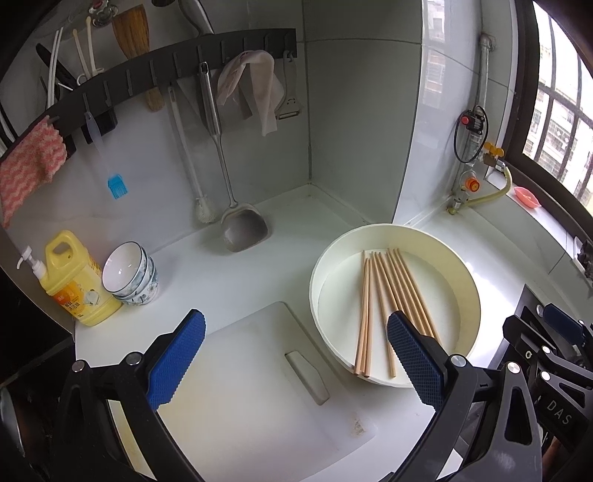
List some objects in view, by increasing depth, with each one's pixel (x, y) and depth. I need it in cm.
blue silicone brush: [165, 374]; 6.3 cm
blue silicone brush: [426, 377]; 6.3 cm
white cutting board: [240, 411]; 23.9 cm
wooden chopstick: [361, 345]; 26.5 cm
beige cloth: [268, 92]; 31.2 cm
wooden chopstick: [384, 310]; 32.1 cm
wooden chopstick: [419, 300]; 33.3 cm
wooden chopstick: [403, 301]; 33.3 cm
patterned ceramic bowl: [124, 271]; 36.0 cm
metal spatula: [243, 227]; 45.4 cm
white long-handled brush: [205, 212]; 46.2 cm

